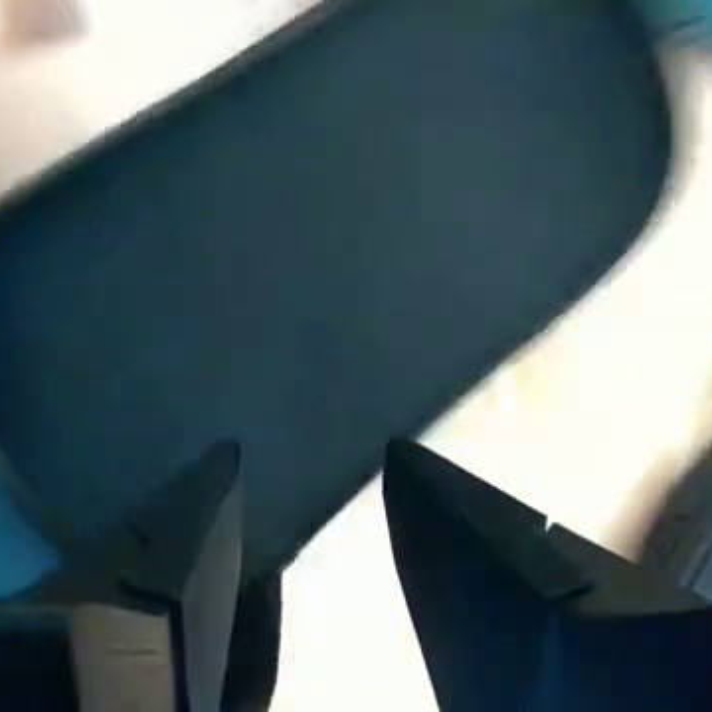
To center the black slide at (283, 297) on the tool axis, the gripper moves 0.007 m to the left and 0.022 m up.
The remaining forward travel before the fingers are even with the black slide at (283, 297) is 0.036 m.
